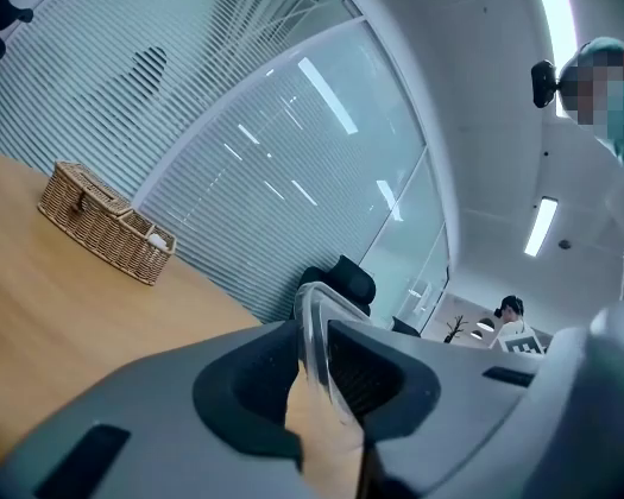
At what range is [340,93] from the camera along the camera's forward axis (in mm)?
713

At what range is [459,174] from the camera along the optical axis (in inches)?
76.67

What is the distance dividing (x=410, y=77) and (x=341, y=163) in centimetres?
109.8

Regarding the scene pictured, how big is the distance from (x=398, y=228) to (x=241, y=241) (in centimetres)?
115.4

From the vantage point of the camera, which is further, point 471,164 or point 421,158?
point 471,164

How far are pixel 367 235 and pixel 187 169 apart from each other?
1026 mm

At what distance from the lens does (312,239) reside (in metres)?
0.898

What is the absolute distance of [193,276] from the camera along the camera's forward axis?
1.692 feet

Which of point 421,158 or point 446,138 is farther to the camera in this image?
point 446,138

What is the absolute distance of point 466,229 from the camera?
2825 millimetres

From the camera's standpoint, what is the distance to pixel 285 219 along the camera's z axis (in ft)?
2.584

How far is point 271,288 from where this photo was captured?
0.855 metres

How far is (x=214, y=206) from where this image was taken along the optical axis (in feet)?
1.997

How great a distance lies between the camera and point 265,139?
2.050ft

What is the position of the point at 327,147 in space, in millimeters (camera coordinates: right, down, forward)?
(74, -489, 783)

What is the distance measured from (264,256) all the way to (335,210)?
43.4 cm

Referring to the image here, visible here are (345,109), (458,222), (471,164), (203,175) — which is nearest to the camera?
(203,175)

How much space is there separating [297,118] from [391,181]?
2.536ft

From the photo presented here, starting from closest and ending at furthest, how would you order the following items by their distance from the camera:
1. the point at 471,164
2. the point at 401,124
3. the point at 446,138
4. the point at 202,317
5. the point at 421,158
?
the point at 202,317 → the point at 401,124 → the point at 421,158 → the point at 446,138 → the point at 471,164

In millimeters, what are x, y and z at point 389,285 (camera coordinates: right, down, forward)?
(676, 326, 1503)

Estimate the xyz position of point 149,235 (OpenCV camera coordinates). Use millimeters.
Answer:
(-374, -24, 330)

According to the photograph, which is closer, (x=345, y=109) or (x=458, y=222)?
(x=345, y=109)

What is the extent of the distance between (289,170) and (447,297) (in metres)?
4.109
